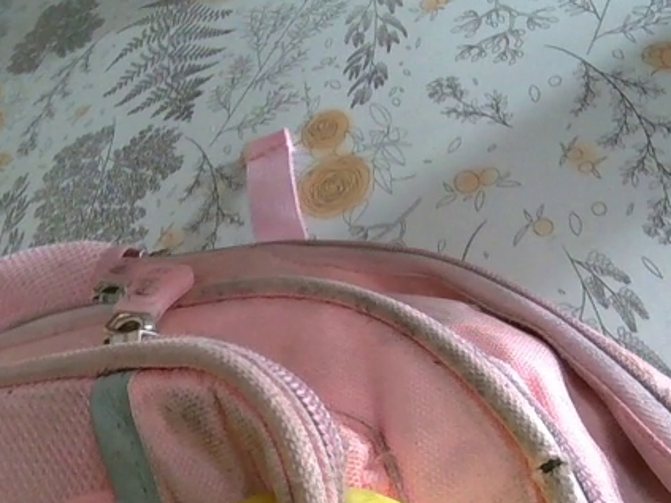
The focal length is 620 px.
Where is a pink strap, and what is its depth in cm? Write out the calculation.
Location: (275, 207)
Edges: (248, 192), (295, 184)
Size in the image = √((295 − 248)² + (192 − 184)²) = 48 px
Actual size ≈ 2.5 cm
Distance = focal length × actual size ÷ size in the image = 620 × 2.5 ÷ 48 = 32.3 cm
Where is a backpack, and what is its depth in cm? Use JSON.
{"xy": [38, 413], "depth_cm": 12.5}
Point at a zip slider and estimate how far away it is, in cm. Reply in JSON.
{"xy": [151, 289], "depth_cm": 14.8}
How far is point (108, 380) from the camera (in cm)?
11.7
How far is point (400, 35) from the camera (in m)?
0.348
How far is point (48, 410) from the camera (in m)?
0.124
